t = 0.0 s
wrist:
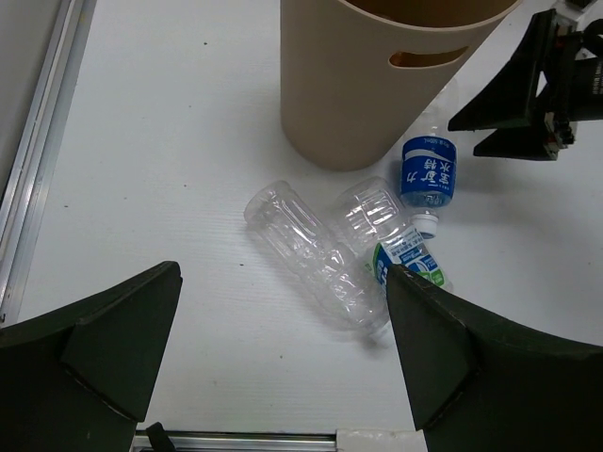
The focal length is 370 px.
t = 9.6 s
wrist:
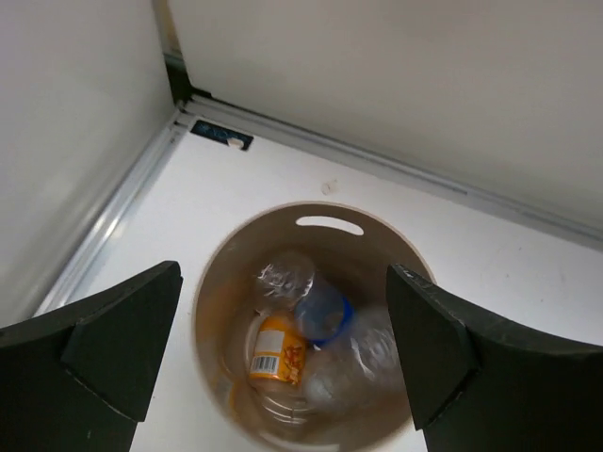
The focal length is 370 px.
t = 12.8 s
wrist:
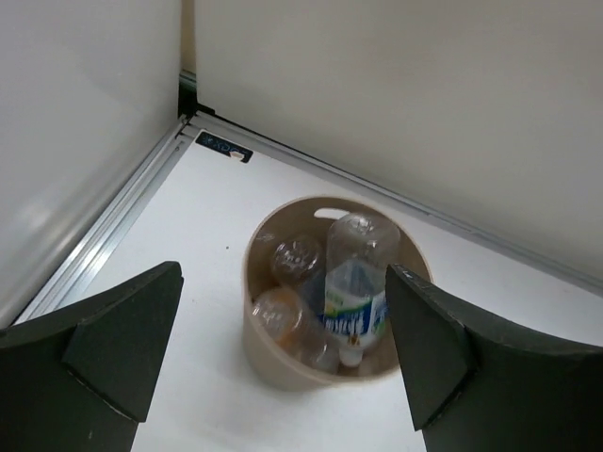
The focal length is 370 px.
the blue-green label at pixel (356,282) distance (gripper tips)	24.4 cm.
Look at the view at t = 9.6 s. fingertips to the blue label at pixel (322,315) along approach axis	9.2 cm.
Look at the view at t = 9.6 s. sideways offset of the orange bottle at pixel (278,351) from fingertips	1.1 cm to the left.
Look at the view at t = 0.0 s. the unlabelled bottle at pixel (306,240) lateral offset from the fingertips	1.8 cm to the right.
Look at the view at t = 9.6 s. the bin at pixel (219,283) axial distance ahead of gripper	8.0 cm.
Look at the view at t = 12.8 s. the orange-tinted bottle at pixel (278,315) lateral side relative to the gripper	Left.
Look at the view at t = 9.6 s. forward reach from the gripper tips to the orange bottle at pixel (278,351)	6.1 cm.
